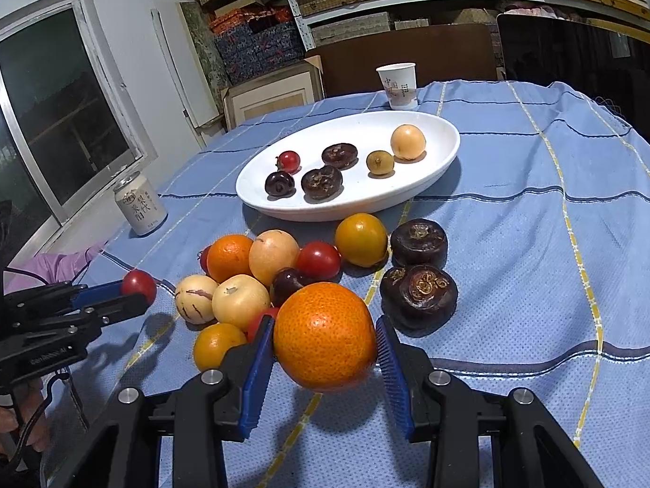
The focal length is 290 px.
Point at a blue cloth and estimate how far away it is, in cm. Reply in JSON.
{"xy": [543, 301], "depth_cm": 14.2}
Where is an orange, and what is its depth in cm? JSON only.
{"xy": [324, 333], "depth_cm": 10.4}
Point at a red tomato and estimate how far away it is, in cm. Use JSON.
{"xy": [319, 260], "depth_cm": 20.0}
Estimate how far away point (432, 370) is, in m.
0.083
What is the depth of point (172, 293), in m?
0.256
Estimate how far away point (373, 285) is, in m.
0.199
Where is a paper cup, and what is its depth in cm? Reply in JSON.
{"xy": [397, 78], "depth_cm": 43.3}
